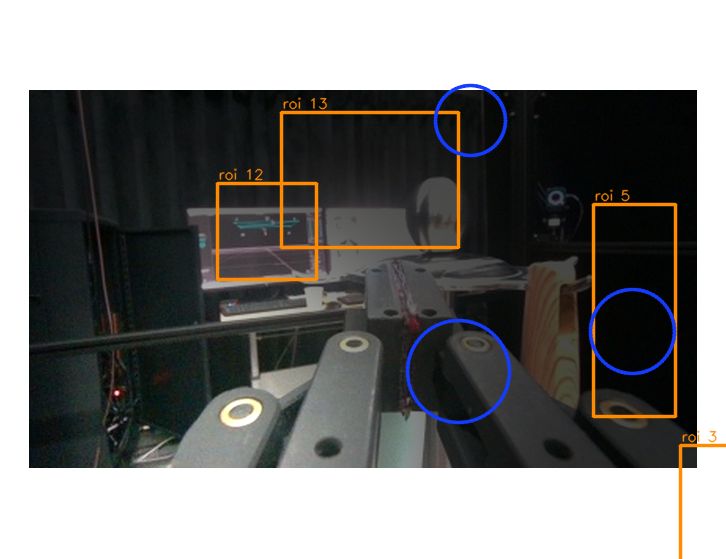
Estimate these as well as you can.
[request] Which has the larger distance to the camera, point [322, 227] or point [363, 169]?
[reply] point [363, 169]
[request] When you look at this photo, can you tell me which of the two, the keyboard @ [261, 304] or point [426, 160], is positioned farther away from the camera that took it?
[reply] point [426, 160]
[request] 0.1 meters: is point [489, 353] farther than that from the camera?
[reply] no
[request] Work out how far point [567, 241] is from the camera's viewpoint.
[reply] 1.33 meters
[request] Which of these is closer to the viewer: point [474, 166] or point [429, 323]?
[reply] point [429, 323]
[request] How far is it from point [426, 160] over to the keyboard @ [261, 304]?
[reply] 1.52 meters
